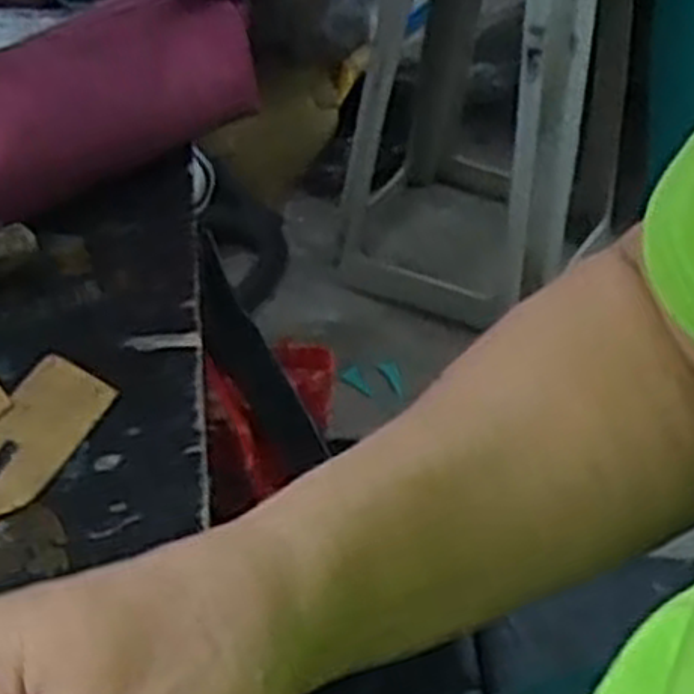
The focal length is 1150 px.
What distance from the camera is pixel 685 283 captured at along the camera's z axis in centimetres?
33.0

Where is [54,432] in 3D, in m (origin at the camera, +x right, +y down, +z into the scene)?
(-0.108, 0.032, 0.414)

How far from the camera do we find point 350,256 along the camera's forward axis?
1.730 metres

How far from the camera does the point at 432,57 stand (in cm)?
185.2

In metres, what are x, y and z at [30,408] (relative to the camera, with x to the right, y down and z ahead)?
(-0.118, 0.023, 0.420)

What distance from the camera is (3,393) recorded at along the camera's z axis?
1.403ft

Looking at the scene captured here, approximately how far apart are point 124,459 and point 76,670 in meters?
0.196

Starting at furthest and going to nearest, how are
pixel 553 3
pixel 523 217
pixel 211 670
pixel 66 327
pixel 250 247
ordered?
pixel 250 247 > pixel 523 217 > pixel 553 3 > pixel 66 327 > pixel 211 670

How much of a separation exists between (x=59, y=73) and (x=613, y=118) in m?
1.180

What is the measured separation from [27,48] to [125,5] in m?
0.058

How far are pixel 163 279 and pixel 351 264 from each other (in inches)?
48.71

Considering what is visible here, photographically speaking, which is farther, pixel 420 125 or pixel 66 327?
pixel 420 125

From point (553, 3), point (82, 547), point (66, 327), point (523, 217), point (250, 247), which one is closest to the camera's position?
point (82, 547)

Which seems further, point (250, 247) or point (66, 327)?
point (250, 247)

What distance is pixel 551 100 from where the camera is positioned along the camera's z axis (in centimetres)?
145.3

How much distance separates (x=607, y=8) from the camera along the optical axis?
4.605 feet

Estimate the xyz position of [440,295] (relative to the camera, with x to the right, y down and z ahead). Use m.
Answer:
(0.136, -0.075, 1.722)

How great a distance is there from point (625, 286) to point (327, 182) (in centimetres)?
157.0

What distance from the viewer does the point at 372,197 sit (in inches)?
70.64

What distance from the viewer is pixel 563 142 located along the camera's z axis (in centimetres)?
153.5

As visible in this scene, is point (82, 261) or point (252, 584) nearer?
point (252, 584)

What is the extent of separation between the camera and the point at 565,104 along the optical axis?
1.484 meters

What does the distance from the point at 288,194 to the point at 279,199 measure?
1.9 centimetres
